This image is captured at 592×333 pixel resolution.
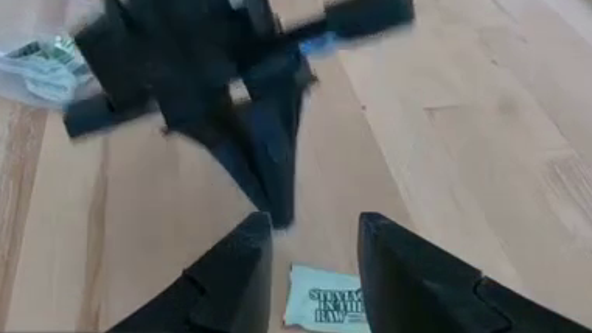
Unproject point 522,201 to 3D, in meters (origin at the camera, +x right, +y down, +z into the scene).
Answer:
(0.147, 0.022, 0.338)

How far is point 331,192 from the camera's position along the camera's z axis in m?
0.329

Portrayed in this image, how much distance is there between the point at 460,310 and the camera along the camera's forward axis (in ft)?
0.217

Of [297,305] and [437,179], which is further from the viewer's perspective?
[437,179]

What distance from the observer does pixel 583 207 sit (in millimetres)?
338

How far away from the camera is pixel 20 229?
0.289 m

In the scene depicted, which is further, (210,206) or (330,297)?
(210,206)

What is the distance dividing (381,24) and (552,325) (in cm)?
16.0

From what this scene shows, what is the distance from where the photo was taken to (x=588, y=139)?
0.384 meters

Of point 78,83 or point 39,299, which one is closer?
point 39,299

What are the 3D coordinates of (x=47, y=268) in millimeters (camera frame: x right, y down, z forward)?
(-140, 57, 275)

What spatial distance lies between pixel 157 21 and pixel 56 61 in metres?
0.212

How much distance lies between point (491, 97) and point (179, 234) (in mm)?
267

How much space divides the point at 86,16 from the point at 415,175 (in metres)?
0.323

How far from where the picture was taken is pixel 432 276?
0.250ft

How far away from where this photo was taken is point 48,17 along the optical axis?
437 mm

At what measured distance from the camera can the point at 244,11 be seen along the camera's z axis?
20.3 centimetres

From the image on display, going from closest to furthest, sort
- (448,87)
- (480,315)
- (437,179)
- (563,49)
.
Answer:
1. (480,315)
2. (437,179)
3. (448,87)
4. (563,49)

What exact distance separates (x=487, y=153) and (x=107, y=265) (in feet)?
0.866

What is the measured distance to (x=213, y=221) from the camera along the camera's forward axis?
0.306 meters

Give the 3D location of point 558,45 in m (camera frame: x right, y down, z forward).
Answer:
(0.237, -0.110, 0.466)

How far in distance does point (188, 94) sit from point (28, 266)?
14.4cm

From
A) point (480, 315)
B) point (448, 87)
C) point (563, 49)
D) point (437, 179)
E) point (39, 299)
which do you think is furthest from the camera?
point (563, 49)
